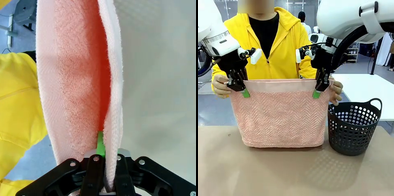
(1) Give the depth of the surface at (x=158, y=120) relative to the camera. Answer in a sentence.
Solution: In this image, the depth of the surface at (x=158, y=120) is roughly 450 mm.
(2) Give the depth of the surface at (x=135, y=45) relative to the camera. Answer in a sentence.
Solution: In this image, the depth of the surface at (x=135, y=45) is roughly 441 mm.
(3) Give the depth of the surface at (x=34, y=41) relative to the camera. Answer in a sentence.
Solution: In this image, the depth of the surface at (x=34, y=41) is roughly 1541 mm.
